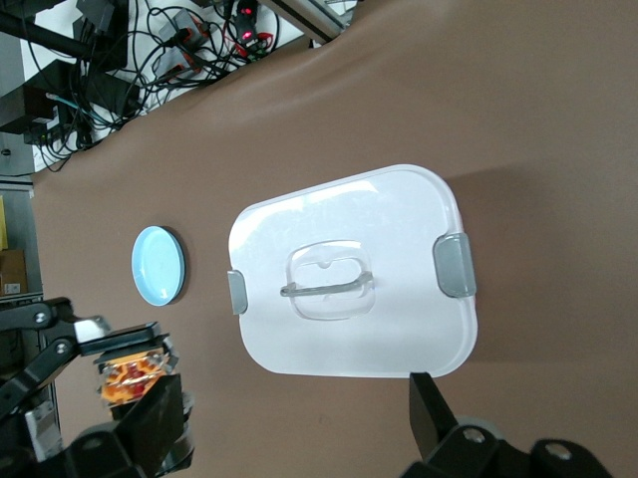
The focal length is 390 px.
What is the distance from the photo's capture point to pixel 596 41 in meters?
0.447

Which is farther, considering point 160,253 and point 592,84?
point 160,253

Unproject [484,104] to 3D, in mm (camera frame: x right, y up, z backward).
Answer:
(219, 183, -513)

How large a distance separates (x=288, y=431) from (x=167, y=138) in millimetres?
668

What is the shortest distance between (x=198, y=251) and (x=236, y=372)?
265 mm

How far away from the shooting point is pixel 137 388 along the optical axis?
228mm

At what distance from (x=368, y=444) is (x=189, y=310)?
46.5 cm

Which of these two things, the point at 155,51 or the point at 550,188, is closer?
the point at 550,188

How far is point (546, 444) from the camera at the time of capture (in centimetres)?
9.8

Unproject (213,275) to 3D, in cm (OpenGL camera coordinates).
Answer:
(-22.5, -7.3, -80.5)

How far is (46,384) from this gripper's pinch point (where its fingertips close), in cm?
16.6

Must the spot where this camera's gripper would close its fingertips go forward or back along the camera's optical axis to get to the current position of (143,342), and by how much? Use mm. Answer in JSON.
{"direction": "forward", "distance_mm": 70}

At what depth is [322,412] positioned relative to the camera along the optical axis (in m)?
0.673

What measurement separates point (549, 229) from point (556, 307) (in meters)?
0.098

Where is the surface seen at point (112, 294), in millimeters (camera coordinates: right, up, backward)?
(-555, -142, -1016)

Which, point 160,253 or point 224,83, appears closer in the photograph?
point 224,83

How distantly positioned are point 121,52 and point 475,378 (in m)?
1.064

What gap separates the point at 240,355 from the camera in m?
0.772

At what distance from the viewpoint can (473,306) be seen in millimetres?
400

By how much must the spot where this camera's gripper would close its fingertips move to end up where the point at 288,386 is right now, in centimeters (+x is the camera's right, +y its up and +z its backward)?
(-5.0, -21.1, -54.7)

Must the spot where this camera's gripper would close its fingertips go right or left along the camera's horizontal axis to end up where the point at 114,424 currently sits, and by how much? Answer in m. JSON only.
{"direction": "left", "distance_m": 0.057}

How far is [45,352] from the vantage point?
22.9 cm

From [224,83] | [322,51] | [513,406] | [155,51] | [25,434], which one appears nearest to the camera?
[25,434]

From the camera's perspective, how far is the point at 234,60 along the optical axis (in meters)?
0.751

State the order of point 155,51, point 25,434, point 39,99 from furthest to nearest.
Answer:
1. point 39,99
2. point 155,51
3. point 25,434

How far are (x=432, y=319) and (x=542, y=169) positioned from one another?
24.6 centimetres

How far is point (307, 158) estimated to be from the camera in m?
0.667
